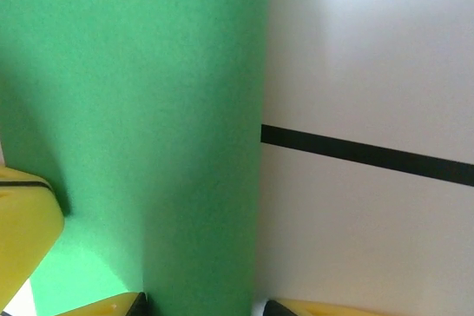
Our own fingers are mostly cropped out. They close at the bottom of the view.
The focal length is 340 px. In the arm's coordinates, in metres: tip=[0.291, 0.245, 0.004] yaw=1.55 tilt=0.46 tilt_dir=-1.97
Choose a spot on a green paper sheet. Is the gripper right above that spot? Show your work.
Green paper sheet: at (126, 73)
Where the gripper would land: (213, 308)
Error right in the picture ≈ -0.014 m
Error up in the picture ≈ 0.062 m
Picture right, in the arm's axes = (cos(yaw), sin(yaw)) = (cos(1.55), sin(1.55)) = (0.021, 1.000)
Picture up, in the arm's axes = (-sin(yaw), cos(yaw)) = (-1.000, 0.021)
Move = error right × picture right + error up × picture up = -0.014 × (0.021, 1.000) + 0.062 × (-1.000, 0.021) = (-0.062, -0.013) m
New position = tip + move = (0.291, 0.245) + (-0.062, -0.013) = (0.229, 0.232) m
Distance to move = √((-0.062)² + (-0.013)²) = 0.063 m
Lined up (within 0.02 m)? 0.063 ≥ 0.02, so no
